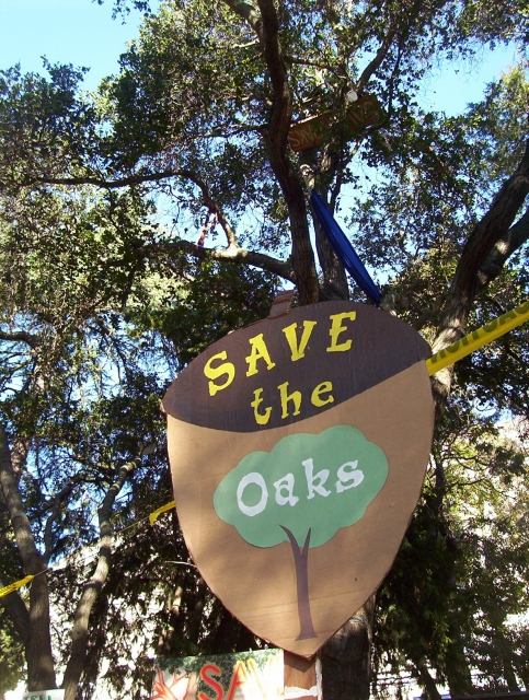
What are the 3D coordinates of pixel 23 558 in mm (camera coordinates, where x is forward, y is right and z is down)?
(7566, -2723, 2358)

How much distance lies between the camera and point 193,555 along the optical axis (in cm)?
308

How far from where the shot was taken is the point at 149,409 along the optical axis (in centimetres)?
938

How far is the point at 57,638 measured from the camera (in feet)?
37.1

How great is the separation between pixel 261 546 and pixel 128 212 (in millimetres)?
6646

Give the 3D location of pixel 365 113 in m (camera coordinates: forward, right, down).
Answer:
(7.57, 1.14, -2.68)

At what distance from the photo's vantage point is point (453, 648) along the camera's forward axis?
9.21 metres

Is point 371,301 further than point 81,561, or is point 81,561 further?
point 81,561

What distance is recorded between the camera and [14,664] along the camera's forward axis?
18.1 m

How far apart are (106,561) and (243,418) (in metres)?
5.72

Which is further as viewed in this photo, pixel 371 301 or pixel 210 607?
pixel 210 607

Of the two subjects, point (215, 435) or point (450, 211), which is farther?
point (450, 211)

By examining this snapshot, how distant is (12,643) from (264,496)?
13474mm

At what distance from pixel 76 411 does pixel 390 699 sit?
965 cm

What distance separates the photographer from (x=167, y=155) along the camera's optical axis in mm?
8539

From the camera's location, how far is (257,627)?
274 cm

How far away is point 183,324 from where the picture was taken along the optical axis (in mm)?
8578

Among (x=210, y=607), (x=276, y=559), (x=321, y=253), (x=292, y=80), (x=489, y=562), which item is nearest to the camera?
(x=276, y=559)

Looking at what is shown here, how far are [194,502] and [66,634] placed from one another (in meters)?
9.97

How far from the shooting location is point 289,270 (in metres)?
7.29

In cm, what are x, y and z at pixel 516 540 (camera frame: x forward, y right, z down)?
(1559, 587, 445)

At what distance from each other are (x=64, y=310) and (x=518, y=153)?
22.1 feet

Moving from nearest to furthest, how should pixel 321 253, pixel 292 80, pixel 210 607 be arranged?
pixel 321 253 < pixel 292 80 < pixel 210 607
